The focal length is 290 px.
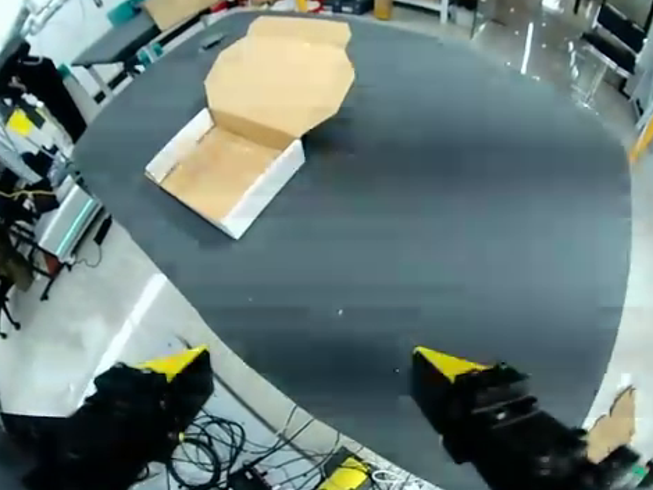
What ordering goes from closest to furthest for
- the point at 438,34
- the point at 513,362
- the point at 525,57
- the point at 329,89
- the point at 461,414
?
1. the point at 461,414
2. the point at 513,362
3. the point at 329,89
4. the point at 525,57
5. the point at 438,34

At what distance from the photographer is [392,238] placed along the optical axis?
1.062 ft

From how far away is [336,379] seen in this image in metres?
0.271

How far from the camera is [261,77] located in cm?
36.6

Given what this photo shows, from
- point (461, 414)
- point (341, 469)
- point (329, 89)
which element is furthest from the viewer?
point (341, 469)

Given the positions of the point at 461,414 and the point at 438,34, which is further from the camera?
the point at 438,34

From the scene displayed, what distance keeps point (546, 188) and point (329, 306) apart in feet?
1.131

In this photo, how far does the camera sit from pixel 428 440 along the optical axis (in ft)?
0.763

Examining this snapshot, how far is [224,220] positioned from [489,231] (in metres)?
0.311

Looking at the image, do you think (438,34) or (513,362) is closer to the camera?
(513,362)

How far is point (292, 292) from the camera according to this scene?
313mm

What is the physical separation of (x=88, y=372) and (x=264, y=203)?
1.519 metres

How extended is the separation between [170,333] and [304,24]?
1201mm

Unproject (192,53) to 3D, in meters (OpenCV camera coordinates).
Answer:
(-0.364, -0.536, 0.618)

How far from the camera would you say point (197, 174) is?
1.318 feet

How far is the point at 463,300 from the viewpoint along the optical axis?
0.935 ft

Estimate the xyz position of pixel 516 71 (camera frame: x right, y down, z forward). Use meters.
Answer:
(0.407, -0.359, 0.434)

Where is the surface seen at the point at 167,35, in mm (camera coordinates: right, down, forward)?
(-1818, -2468, 2366)

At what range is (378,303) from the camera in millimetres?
297

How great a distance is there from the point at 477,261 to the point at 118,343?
1.472 metres

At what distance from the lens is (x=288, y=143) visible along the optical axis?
0.364 m

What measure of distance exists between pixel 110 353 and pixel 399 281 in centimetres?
144.4

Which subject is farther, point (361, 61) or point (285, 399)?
point (285, 399)
